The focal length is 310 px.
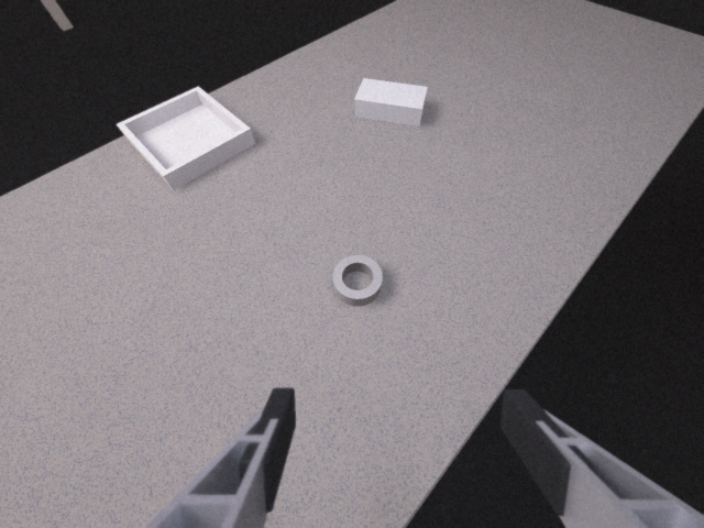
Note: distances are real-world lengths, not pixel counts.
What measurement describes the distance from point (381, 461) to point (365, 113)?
1.440 feet

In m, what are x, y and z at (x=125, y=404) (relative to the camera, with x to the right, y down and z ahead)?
(-0.201, 0.125, 0.277)

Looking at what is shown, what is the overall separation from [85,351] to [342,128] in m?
0.410

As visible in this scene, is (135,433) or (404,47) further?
(404,47)

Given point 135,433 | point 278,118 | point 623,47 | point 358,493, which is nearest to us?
point 358,493

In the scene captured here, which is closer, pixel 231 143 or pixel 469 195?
pixel 469 195

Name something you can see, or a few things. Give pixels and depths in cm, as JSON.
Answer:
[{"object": "tray", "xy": [187, 135], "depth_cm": 45.5}, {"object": "block", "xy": [391, 101], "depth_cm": 44.4}]

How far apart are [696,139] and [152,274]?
94.46 inches

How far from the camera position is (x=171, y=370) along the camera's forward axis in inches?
11.48

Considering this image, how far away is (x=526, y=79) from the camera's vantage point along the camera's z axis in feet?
1.704

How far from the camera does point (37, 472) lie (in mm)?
253

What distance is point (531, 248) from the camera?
1.160 feet

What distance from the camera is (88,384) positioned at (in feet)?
0.939

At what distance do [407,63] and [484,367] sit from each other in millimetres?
521

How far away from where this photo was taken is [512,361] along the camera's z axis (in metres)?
0.291

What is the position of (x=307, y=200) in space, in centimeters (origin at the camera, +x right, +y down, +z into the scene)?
(-5.6, -8.0, 39.4)

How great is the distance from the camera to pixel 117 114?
174.0 centimetres

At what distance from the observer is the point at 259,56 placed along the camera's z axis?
2028mm
